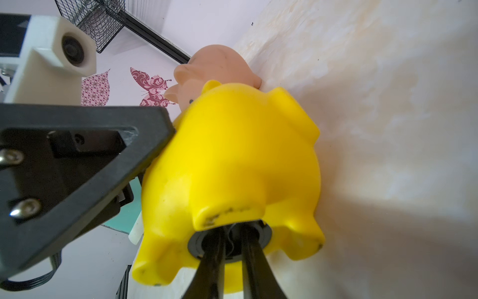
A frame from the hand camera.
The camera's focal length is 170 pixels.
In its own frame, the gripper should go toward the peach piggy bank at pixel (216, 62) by 23 millimeters left and 79 millimeters up.
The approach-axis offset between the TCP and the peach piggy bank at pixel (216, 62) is 171 millimeters.
